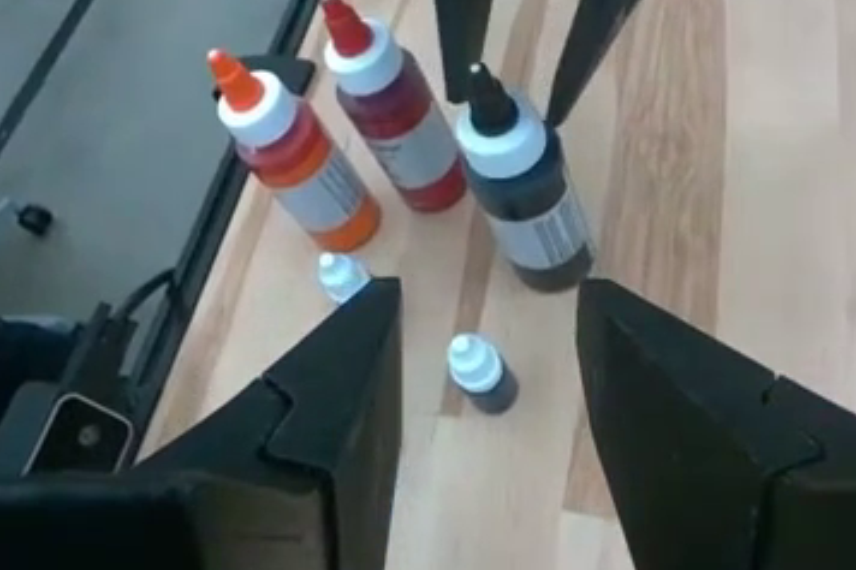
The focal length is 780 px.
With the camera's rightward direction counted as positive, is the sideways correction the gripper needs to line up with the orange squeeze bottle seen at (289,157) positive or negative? Negative.
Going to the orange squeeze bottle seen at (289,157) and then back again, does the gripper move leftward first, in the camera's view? Yes.
